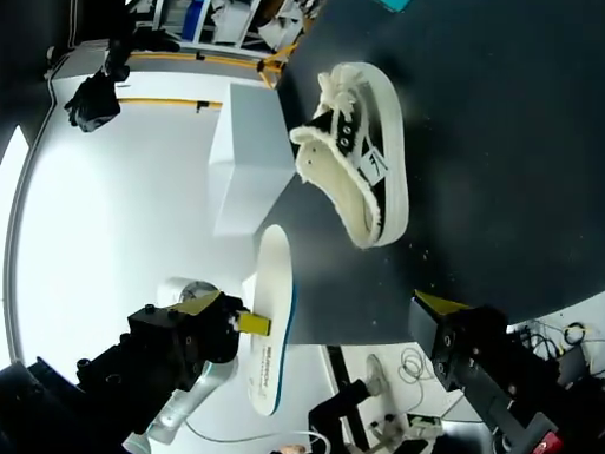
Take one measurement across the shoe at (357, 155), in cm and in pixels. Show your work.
True size ≈ 13.7 cm
Edges: (297, 160), (404, 152)
Size in pixels = √((404 - 297)² + (160 - 152)²) = 107 px
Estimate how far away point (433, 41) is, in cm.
23.4
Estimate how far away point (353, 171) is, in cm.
25.5
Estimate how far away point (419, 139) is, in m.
0.27
